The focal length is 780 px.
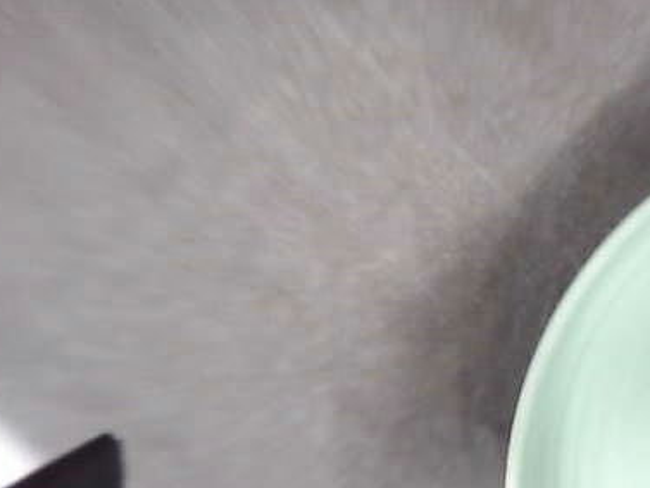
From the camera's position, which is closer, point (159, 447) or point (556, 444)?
point (556, 444)

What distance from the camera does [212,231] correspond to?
214mm

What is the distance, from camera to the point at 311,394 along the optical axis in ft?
0.695

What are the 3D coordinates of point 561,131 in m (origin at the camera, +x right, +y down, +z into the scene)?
(0.062, -0.029, 0.200)

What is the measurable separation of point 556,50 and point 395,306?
7.9cm

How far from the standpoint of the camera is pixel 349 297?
0.687 feet

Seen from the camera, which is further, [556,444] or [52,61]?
[52,61]

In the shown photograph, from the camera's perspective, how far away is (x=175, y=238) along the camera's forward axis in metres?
0.216

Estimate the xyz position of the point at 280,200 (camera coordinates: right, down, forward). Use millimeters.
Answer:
(-12, -12, 212)

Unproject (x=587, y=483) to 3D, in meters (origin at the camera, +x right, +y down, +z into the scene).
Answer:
(0.068, 0.062, 0.195)

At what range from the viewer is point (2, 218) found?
22.2cm

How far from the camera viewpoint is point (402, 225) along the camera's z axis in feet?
0.679

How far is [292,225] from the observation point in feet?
0.693

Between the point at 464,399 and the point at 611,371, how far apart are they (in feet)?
0.128

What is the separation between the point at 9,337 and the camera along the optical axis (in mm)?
223

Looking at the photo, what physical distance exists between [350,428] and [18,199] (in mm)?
109

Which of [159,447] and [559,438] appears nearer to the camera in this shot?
[559,438]

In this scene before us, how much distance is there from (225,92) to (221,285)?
52 mm

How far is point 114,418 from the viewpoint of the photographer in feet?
0.720

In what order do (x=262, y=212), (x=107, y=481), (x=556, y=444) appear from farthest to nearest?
(x=262, y=212)
(x=556, y=444)
(x=107, y=481)

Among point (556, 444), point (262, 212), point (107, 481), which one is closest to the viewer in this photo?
point (107, 481)

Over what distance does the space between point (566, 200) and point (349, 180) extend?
0.190 ft

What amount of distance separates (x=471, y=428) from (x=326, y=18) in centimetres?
11.6
